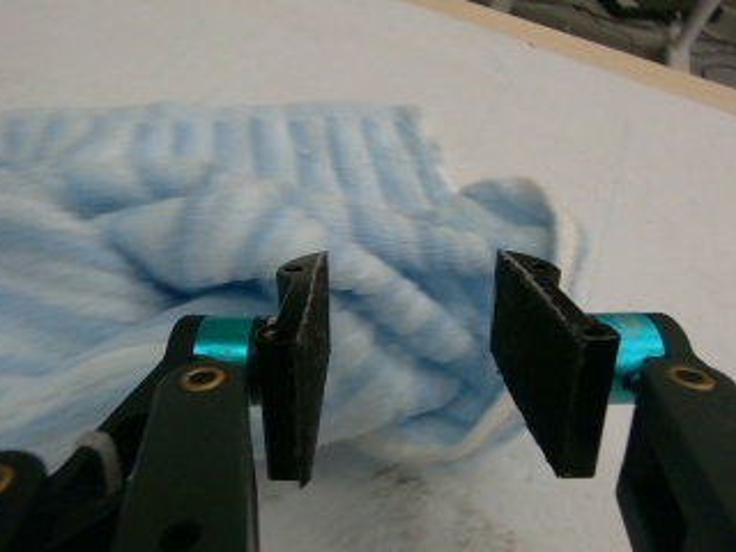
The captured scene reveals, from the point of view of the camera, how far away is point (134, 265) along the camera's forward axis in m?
0.160

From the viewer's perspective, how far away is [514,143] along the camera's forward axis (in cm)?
26.0

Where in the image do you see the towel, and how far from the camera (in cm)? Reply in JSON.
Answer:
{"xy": [159, 256], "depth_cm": 15.6}

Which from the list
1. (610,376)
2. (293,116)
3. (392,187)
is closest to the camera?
(610,376)

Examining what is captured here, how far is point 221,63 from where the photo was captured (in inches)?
10.82

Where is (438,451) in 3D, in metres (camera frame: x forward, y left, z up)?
(0.158, -0.022, -0.055)

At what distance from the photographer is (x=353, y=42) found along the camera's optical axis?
0.991 ft

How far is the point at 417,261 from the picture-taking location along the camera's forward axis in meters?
0.166

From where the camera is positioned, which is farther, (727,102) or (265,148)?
(727,102)

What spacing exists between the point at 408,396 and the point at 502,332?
0.180 ft

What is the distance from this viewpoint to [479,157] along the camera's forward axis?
0.820ft

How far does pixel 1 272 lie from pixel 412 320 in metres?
0.127

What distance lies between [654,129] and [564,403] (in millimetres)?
263

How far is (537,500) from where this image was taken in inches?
6.07

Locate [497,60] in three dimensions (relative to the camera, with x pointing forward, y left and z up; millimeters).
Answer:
(308, -80, 132)

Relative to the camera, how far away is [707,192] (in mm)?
254

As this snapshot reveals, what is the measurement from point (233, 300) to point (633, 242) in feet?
0.581

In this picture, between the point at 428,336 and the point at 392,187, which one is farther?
the point at 392,187
